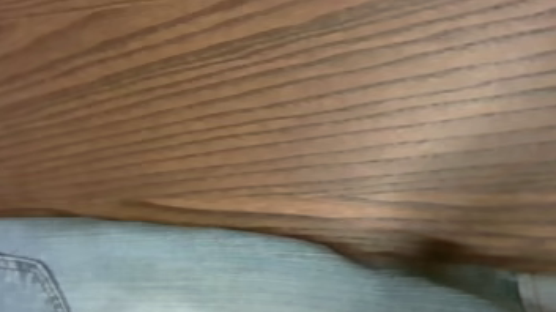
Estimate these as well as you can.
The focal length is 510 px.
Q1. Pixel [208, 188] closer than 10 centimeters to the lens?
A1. No.

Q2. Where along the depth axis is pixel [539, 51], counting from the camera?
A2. 24.9 centimeters.

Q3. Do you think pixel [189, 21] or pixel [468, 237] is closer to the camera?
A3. Pixel [468, 237].

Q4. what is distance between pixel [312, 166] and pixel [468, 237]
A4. 9.5 centimeters.

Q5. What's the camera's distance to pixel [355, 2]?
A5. 28.4 centimeters.

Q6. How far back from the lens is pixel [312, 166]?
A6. 29.4 centimeters.

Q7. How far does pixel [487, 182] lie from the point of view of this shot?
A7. 25.8 centimeters.

